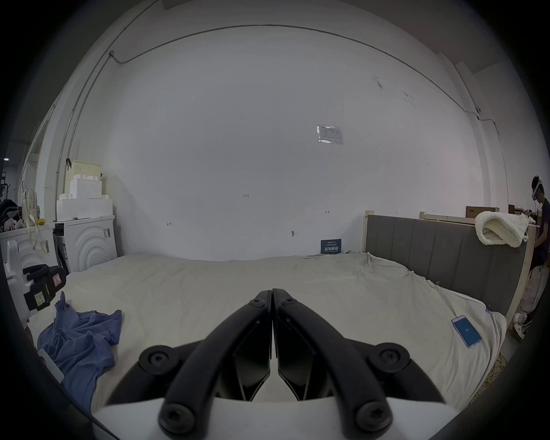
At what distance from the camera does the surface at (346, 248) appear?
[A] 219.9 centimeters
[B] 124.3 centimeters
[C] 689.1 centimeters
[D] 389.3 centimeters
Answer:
B
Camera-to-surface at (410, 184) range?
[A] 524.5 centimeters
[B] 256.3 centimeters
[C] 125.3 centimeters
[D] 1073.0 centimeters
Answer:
C
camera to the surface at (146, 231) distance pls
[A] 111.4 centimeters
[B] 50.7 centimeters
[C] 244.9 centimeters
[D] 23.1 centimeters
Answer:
A
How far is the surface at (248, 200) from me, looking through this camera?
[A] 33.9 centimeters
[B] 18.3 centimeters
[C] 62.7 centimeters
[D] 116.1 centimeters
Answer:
D
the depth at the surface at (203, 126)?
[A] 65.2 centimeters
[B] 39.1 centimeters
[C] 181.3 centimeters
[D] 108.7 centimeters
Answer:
D
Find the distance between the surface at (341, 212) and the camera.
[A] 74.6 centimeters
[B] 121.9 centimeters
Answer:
B
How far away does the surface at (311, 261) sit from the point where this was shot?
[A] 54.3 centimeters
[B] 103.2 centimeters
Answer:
B
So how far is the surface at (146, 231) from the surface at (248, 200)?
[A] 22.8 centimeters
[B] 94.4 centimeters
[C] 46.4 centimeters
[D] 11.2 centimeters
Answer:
B
